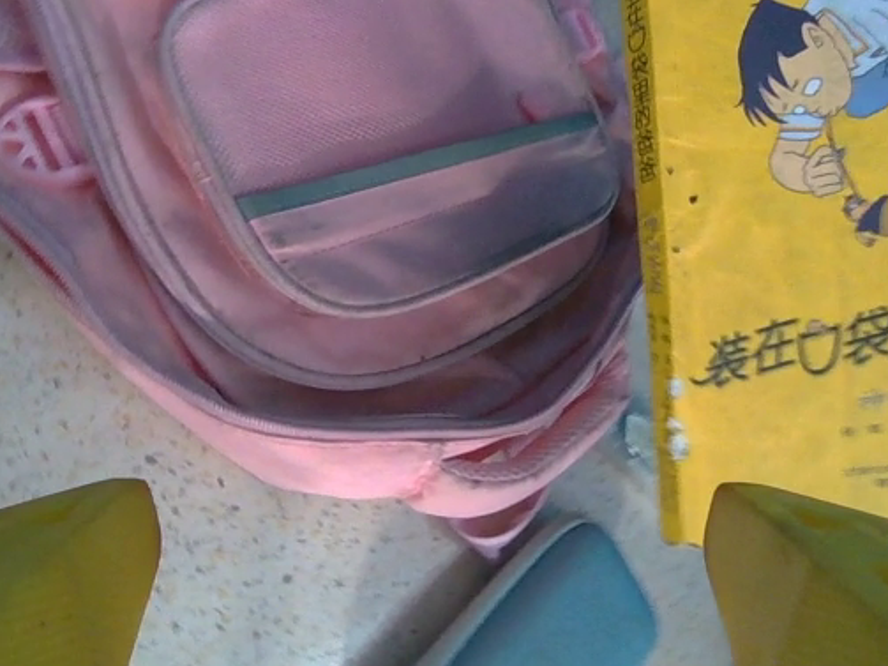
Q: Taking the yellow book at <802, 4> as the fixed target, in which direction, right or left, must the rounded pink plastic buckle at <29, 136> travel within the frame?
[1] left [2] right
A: 2
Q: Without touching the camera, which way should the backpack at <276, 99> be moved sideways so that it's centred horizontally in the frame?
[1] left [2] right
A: 2
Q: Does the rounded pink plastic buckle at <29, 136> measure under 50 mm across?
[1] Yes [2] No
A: 1
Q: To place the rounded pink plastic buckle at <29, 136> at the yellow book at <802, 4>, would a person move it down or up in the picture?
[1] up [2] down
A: 1
